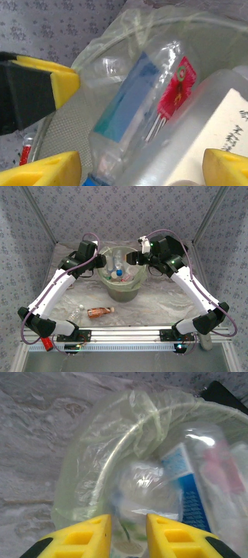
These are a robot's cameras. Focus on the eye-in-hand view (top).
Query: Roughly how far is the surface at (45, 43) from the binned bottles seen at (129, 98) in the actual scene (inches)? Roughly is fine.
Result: It's about 23 inches.
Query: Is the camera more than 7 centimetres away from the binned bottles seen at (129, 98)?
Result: yes
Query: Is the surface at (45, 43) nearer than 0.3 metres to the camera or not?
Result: no
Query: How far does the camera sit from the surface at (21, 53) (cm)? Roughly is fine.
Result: Its depth is about 64 centimetres.
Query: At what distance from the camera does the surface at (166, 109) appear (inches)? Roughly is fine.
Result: 7 inches.
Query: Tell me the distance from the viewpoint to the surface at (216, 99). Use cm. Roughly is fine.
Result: I'd say 14 centimetres.
